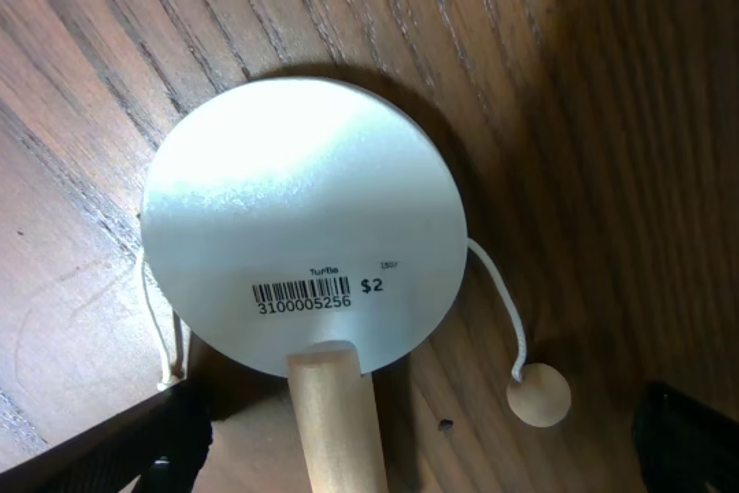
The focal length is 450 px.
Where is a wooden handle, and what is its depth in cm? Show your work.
Location: (331, 392)
Edge pixels: (298, 429), (377, 418)
Size in pixels = √((377 - 298)² + (429 - 418)²) = 80 px
Physical size ≈ 1.5 cm
Depth = focal length × physical size / size in pixels = 450 × 1.5 / 80 = 8.4 cm
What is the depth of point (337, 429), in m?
0.081
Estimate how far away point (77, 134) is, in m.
0.071
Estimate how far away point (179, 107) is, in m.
0.069
